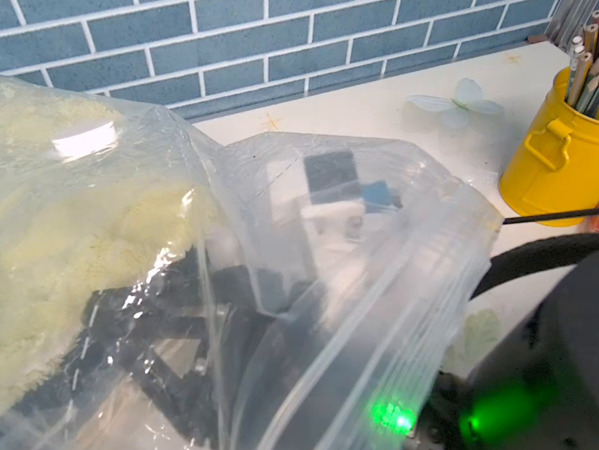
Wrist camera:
- Compute the depth of the surface at (597, 91) in camera coordinates.
- approximately 37.2 centimetres
- From the camera, how far is the surface at (284, 28)?
- approximately 54.9 centimetres
- closer one? the surface at (20, 25) / the surface at (148, 53)
- the surface at (20, 25)
